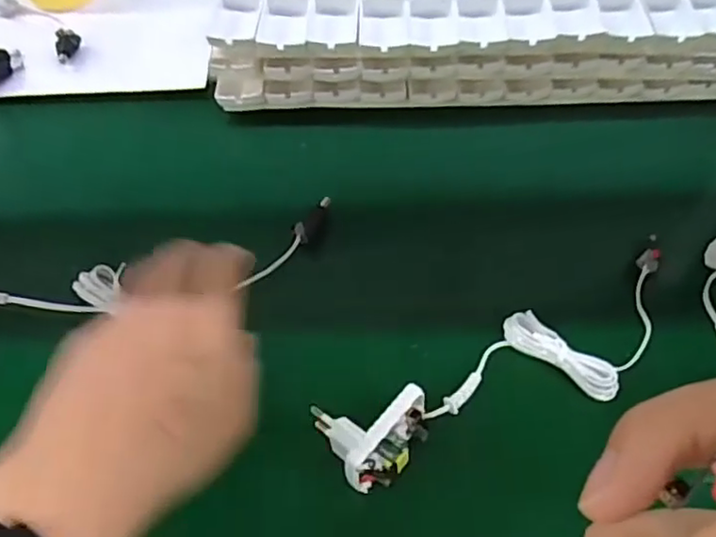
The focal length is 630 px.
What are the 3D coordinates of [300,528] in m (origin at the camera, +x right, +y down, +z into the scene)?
(-0.037, 0.165, 0.401)

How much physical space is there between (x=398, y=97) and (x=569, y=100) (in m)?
0.149

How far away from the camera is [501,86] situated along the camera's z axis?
1.715 ft

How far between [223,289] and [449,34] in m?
0.308

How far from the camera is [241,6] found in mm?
536

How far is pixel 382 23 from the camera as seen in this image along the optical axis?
51.2 centimetres

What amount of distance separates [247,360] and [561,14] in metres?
0.401

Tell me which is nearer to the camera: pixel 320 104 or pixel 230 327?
pixel 230 327

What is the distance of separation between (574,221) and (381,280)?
0.176m

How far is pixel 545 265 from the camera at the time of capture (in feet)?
1.716

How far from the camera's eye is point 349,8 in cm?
52.2

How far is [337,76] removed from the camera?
51.1cm

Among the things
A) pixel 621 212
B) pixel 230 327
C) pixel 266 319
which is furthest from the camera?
pixel 266 319

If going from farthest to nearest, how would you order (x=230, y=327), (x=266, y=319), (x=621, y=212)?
(x=266, y=319) > (x=621, y=212) > (x=230, y=327)

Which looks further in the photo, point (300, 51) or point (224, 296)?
point (300, 51)

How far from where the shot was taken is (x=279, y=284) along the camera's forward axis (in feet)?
1.842

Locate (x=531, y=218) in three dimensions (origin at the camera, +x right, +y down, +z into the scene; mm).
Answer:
(152, -44, 539)

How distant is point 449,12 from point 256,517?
0.413m

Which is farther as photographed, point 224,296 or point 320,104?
point 320,104

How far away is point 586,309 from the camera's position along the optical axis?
19.53 inches

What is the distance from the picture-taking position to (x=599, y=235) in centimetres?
49.9

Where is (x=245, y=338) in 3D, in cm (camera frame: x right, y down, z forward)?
(-5.3, 3.3, 30.2)
